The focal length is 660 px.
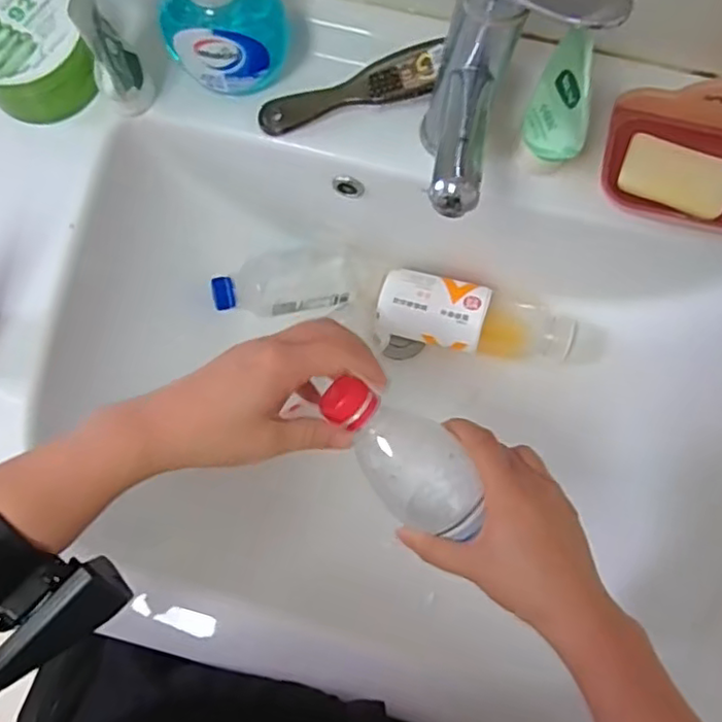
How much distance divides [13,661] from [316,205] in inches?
18.09

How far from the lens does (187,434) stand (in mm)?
326

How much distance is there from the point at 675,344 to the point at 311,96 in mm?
372

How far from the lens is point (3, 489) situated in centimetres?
30.1

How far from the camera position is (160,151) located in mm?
553

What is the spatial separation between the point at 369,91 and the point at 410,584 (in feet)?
1.30

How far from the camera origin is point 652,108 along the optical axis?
0.50 meters

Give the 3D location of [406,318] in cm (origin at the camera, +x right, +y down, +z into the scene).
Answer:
(4.3, -4.0, 63.2)

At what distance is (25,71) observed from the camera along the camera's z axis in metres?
0.48

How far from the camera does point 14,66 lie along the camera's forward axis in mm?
478

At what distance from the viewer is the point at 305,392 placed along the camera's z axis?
0.41m

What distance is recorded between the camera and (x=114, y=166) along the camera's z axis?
538 millimetres

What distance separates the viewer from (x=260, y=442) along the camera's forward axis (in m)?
0.34

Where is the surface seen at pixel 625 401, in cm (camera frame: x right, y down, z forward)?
(23.9, 3.7, 60.7)

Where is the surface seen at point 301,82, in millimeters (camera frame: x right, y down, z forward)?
(-51, -234, 553)

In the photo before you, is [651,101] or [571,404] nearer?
[651,101]

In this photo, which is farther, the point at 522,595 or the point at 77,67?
the point at 77,67

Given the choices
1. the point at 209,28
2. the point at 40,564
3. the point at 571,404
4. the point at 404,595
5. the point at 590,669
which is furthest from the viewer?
the point at 571,404

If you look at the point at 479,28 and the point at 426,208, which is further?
the point at 426,208

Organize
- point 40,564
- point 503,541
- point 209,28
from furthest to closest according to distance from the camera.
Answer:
point 209,28 > point 503,541 > point 40,564

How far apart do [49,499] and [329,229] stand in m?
0.42

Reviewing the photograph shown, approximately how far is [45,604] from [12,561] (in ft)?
0.10

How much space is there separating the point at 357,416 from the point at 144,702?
228 mm
